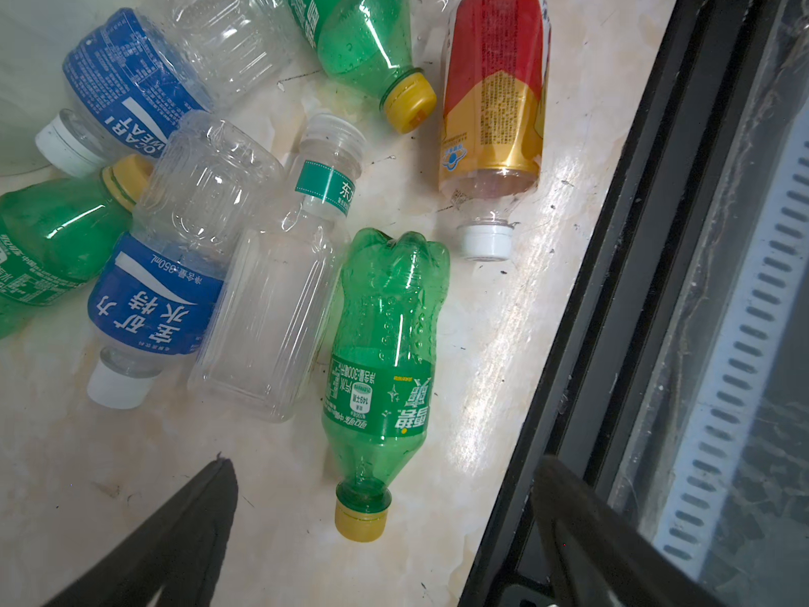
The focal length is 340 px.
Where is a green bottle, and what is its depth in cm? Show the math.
Position in the image: (383, 334)
Edges: (357, 541), (400, 236)
Size in the image = √((400 − 357)² + (541 − 236)²) = 308 px
True size ≈ 15.7 cm
Distance = focal length × true size / size in the image = 340 × 15.7 / 308 = 17.3 cm
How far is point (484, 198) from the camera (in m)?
0.190
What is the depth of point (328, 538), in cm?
23.0
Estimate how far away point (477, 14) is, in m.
0.180
